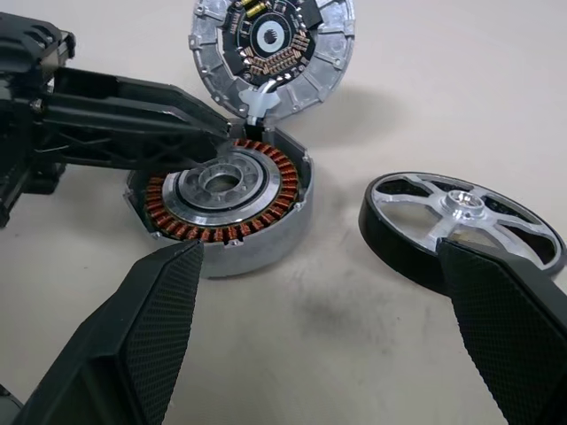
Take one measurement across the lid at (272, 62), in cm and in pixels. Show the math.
Actual size ≈ 8.5 cm
Endpoints: (196, 62), (347, 62)
Size in the image = 347 − 196 = 151 px
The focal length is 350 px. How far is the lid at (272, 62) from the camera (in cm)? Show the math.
Distance = focal length × actual size / size in the image = 350 × 8.5 / 151 = 19.7 cm
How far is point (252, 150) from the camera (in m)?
0.190
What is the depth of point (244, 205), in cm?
16.1
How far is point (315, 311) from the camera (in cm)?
15.0
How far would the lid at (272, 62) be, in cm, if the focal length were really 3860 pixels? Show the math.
Distance = focal length × actual size / size in the image = 3860 × 8.5 / 151 = 217.3 cm
